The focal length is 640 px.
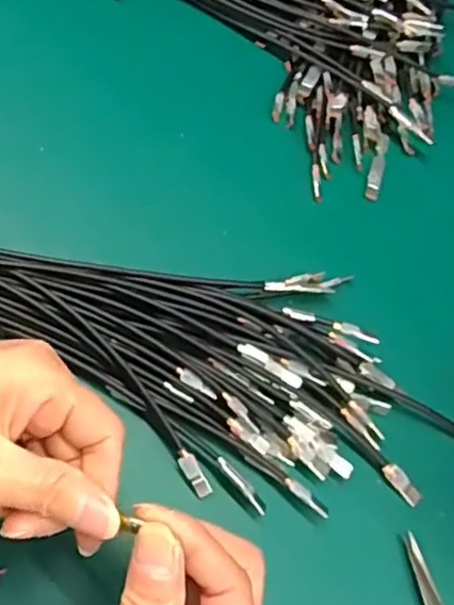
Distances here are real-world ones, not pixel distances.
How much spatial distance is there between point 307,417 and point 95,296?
0.414 ft

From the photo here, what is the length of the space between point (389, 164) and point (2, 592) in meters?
0.34

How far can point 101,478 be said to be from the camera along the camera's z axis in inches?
9.68

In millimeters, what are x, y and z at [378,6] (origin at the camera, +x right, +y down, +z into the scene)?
(106, -212, 459)

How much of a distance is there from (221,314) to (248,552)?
0.424 ft

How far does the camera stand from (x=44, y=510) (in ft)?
0.76

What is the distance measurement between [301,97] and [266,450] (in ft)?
0.77

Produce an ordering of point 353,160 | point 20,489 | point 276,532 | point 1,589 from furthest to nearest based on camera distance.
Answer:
1. point 353,160
2. point 276,532
3. point 1,589
4. point 20,489

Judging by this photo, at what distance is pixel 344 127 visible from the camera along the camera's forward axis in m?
0.43

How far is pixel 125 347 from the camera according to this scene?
0.34m

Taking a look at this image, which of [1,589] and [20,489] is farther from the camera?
[1,589]

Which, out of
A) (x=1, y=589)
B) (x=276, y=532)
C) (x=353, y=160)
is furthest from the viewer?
(x=353, y=160)

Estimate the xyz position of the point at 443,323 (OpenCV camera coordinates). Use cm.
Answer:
(12.9, 0.9, 43.3)

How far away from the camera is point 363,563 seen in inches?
13.61

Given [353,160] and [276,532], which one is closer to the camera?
[276,532]

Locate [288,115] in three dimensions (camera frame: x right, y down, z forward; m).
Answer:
(0.040, -0.128, 0.435)

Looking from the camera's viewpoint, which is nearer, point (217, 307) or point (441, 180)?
point (217, 307)

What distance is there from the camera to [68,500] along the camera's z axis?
23.1 centimetres

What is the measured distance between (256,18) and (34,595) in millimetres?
386

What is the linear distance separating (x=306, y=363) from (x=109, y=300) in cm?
11.1

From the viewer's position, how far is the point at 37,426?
23.8 cm

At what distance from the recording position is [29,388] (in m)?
0.23

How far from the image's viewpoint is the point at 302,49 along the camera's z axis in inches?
17.86
